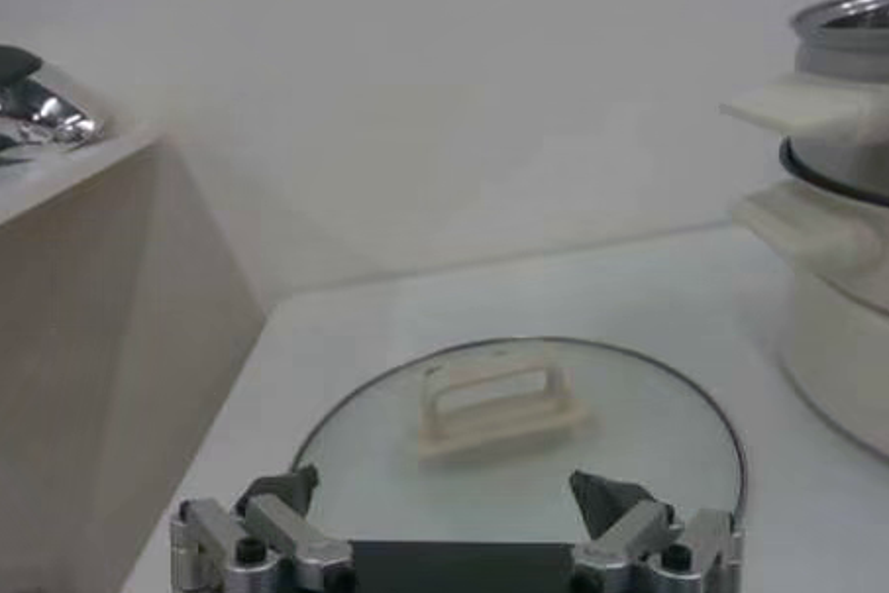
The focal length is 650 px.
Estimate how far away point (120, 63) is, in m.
0.62
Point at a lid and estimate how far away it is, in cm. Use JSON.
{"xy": [446, 452], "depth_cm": 38.7}
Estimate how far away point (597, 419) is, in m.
0.43
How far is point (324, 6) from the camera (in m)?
0.59
